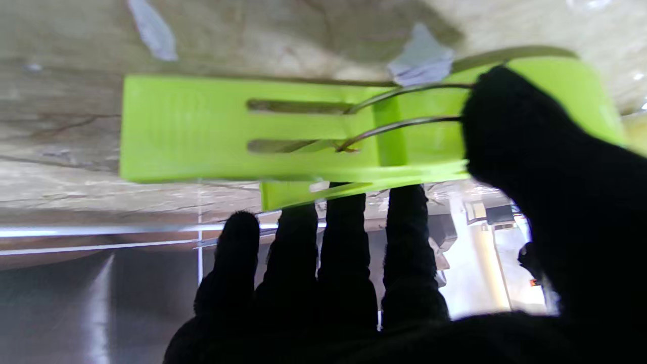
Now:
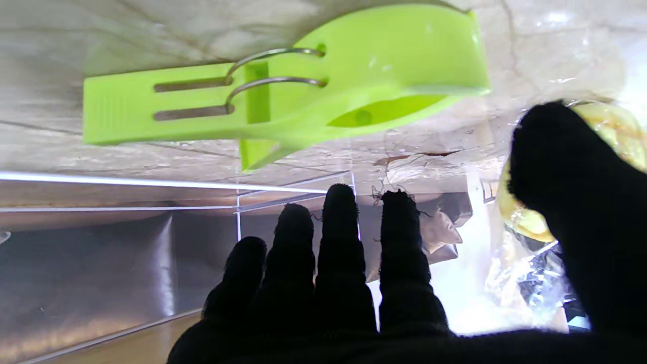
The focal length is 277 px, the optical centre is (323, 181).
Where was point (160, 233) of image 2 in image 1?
[97, 277]
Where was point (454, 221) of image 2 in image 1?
[440, 245]
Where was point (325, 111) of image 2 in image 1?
moved
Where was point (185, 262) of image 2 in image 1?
[128, 315]
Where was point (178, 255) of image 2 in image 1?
[119, 306]
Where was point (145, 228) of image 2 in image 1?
[75, 271]
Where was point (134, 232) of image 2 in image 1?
[59, 278]
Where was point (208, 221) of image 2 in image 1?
[162, 259]
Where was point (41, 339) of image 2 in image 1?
out of view
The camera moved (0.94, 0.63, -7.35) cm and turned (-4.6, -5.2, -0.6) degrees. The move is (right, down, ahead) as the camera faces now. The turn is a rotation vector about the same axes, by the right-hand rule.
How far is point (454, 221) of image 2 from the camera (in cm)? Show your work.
Same point in image 1: (440, 245)
Lens distortion: small
Corrected for the turn = (440, 245) rotated by (4.6, 5.2, 0.6) degrees = (468, 226)
Disparity in x = 468 - 454 = 14 px
Pixels from centre = 468 - 323 = 145 px
Depth = (focal length · move right - pixels from centre · move ahead) / disparity = (277 · 0.94 - 145 · (-7.35)) / 14 = (260.38 - (-1065.75)) / 14 = 1326.13 / 14 = 94.7 cm
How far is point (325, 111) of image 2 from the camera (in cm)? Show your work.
Same point in image 1: it moved, so can't triangulate
Depth ≈ 9.9 cm
